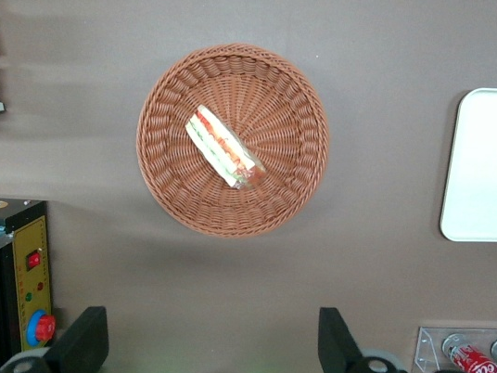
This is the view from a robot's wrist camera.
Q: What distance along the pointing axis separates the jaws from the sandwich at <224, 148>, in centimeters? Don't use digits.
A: thirty-six centimetres
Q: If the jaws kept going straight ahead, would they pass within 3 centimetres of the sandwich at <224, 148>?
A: no
